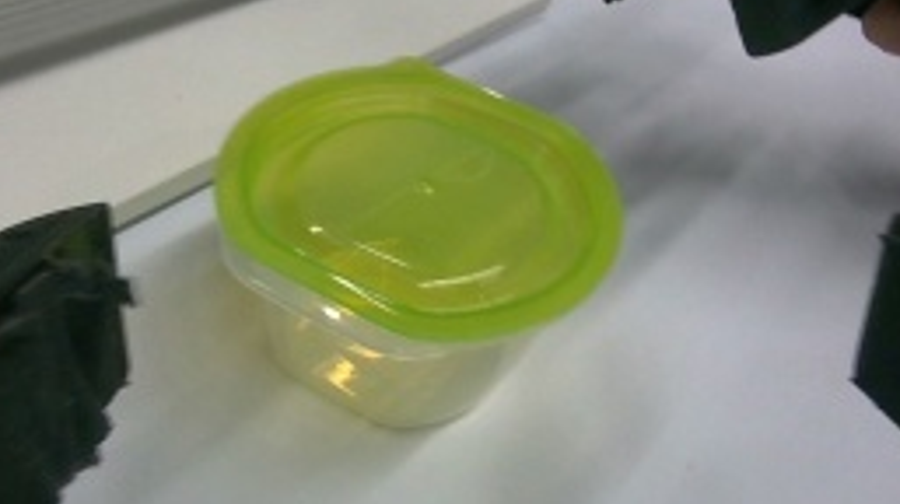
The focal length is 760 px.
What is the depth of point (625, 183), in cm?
32.0
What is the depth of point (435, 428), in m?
0.215
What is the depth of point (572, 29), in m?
0.423
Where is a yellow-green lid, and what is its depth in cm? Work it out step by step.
Pixel: (425, 201)
Opposite edges: (245, 116), (592, 283)
Span in pixels = √((592 - 245)² + (283 - 116)²) = 385 px
Physical span ≈ 10.2 cm
Distance = focal length · physical span / span in pixels = 760 · 10.2 / 385 = 20.1 cm
